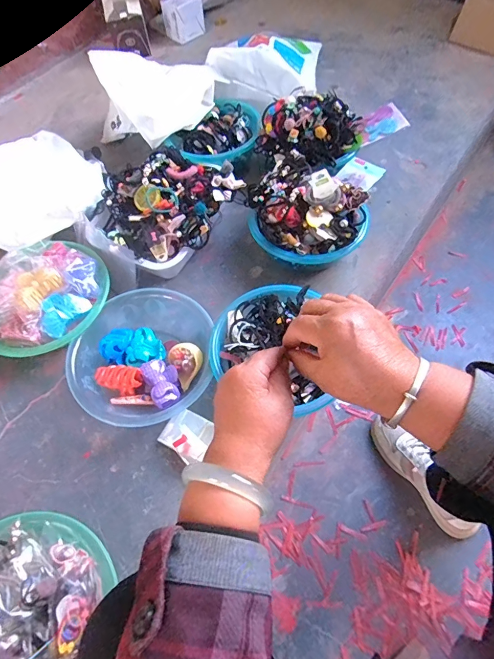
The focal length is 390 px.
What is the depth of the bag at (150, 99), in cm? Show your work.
Endpoints: (97, 77), (215, 77)
Real size ~ 26.4 cm
Apparent size = 215 - 97 = 118 px
Distance = focal length * real size / apparent size = 390 * 26.4 / 118 = 87.3 cm
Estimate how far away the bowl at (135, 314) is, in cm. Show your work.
Endpoints: (64, 375), (212, 375)
Real size ~ 24.9 cm
Apparent size = 212 - 64 = 148 px
Distance = focal length * real size / apparent size = 390 * 24.9 / 148 = 65.6 cm
